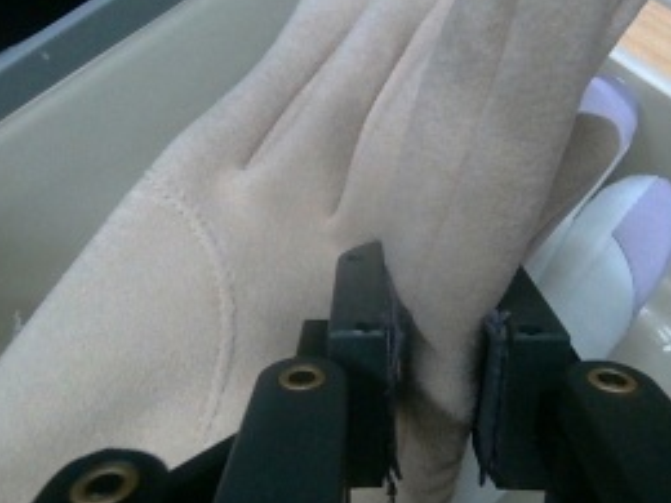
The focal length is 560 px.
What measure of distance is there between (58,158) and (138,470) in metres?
0.13

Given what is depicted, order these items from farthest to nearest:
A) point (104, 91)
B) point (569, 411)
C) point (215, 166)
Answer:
point (104, 91), point (215, 166), point (569, 411)

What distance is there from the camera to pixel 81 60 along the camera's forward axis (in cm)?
15.8

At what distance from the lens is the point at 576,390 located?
0.07 meters

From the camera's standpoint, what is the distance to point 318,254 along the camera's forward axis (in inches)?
4.62

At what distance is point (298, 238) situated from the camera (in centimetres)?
11.8

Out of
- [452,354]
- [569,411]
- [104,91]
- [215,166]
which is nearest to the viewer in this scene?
[569,411]

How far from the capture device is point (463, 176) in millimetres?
82

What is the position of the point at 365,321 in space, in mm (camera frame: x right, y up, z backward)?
(4, -10, -79)

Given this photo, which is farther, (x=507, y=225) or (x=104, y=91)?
(x=104, y=91)

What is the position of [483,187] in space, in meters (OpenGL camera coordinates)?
(0.021, 0.009, -0.080)

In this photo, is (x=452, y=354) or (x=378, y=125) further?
(x=378, y=125)

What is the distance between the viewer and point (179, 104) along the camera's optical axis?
0.18 m

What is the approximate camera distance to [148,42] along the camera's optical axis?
0.536 ft

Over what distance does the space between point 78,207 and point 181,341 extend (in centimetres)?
9.3

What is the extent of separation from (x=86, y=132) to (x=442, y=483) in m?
0.14

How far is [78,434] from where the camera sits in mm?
101

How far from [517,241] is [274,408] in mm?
43

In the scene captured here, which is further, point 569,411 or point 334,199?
point 334,199

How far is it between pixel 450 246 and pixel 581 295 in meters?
0.05

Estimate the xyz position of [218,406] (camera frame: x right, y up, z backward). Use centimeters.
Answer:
(-2.3, -3.0, -11.0)

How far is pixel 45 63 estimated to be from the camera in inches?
6.06

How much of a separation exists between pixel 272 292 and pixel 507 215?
0.05m
